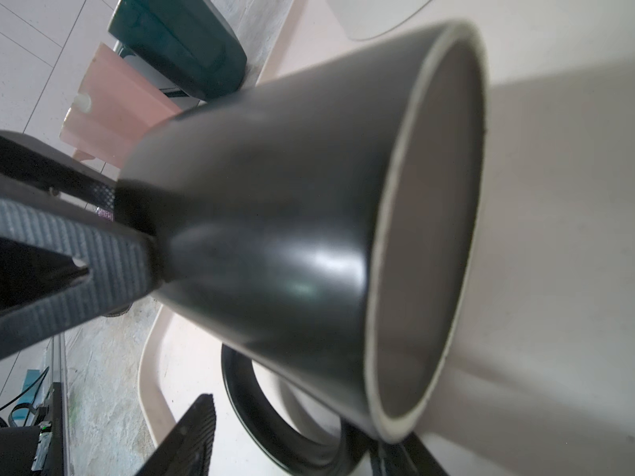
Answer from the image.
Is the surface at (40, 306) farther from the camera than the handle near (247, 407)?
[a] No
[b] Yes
[a]

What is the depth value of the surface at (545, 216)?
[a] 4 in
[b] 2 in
[a]

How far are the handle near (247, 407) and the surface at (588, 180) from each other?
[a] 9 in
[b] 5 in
[b]

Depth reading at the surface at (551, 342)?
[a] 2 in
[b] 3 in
[b]

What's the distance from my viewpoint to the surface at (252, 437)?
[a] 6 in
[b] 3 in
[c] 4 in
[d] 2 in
[c]

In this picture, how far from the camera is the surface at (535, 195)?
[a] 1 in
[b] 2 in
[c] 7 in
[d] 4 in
[d]

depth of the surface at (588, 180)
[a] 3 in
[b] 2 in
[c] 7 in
[a]

